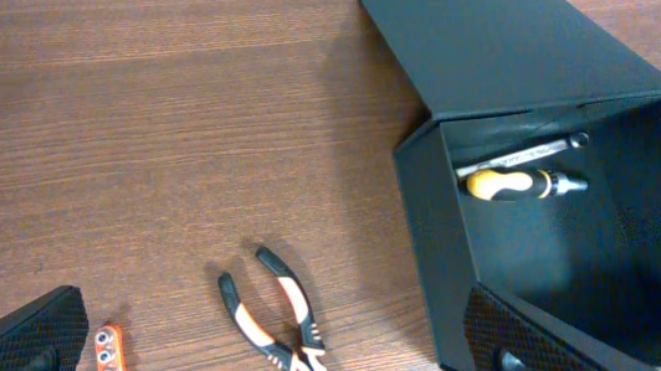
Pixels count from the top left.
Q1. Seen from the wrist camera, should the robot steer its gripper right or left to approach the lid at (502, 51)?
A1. right

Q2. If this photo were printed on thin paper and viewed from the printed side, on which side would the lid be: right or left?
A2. right

